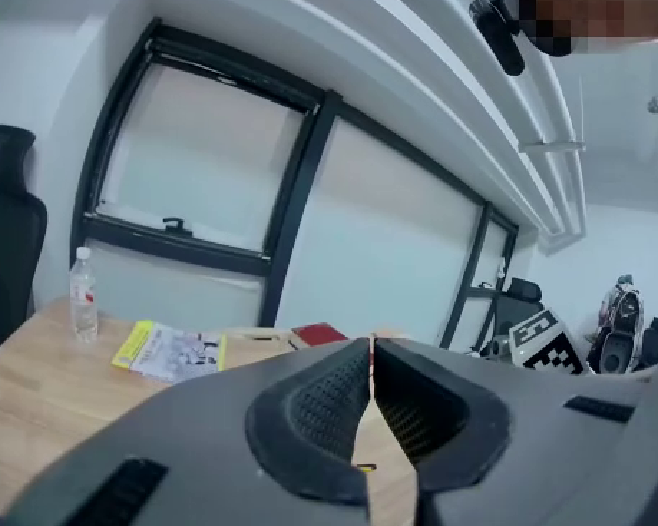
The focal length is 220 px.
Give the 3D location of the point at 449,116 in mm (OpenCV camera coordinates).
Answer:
(624, -779, 874)

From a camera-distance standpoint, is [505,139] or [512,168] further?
[512,168]

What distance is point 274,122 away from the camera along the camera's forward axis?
0.89 m

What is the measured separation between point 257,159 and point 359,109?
593 millimetres

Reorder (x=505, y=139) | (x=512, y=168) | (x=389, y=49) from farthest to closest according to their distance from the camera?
1. (x=512, y=168)
2. (x=505, y=139)
3. (x=389, y=49)

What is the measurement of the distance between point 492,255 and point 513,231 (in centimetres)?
47.2

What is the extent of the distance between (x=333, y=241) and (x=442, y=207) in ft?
3.10

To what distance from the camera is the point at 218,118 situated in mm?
797

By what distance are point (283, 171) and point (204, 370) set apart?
85.5 cm

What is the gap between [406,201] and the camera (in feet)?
4.36

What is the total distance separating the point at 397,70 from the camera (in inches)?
27.50

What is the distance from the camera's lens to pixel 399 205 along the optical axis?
1317 mm

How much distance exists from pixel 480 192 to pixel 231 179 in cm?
187.0

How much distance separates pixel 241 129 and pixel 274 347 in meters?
0.90

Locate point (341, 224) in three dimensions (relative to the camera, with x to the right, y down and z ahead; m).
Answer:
(0.069, -0.216, 1.195)

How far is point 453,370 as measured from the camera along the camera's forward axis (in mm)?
70

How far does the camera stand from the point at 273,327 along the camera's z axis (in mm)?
1104

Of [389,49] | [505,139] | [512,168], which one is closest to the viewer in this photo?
[389,49]

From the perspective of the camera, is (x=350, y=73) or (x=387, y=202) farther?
(x=387, y=202)

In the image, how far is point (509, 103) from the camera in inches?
26.25

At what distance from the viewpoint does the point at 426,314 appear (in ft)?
5.70

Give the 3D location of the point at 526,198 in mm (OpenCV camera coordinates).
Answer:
(1888, -579, 1489)

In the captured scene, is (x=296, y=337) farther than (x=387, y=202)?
No
